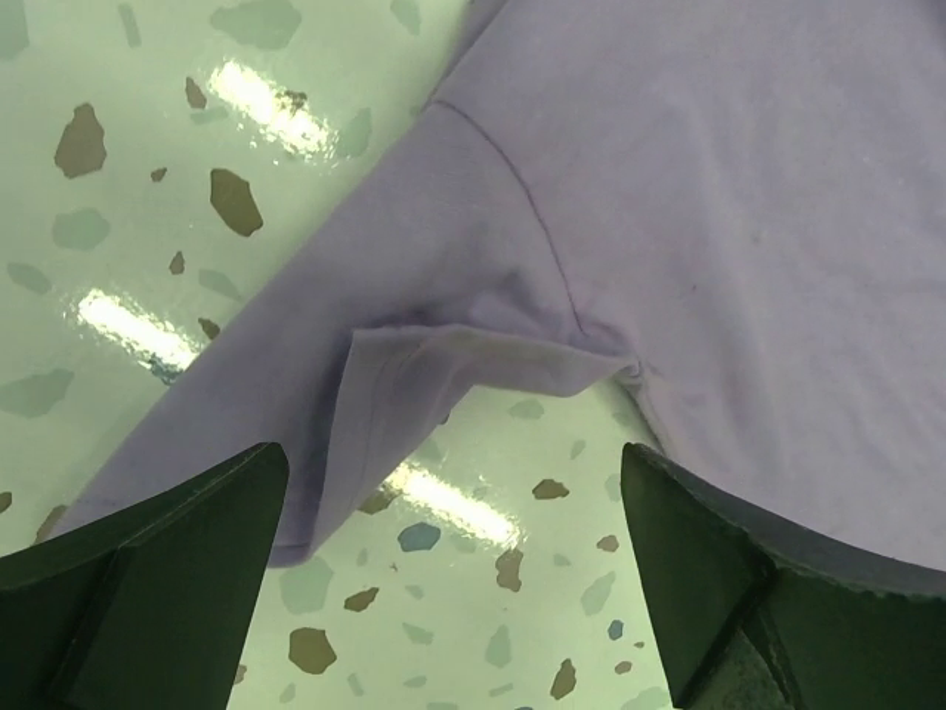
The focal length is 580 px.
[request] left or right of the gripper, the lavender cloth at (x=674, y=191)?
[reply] Right, I think.
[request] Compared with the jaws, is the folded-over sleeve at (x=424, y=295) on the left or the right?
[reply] Left, that's it.
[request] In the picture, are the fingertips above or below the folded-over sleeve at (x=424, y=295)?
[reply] In the picture, the fingertips are below the folded-over sleeve at (x=424, y=295).
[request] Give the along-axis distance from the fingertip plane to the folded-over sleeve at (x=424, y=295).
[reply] Looks like 0.064 m.
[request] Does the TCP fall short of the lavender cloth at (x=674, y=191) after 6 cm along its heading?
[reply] yes
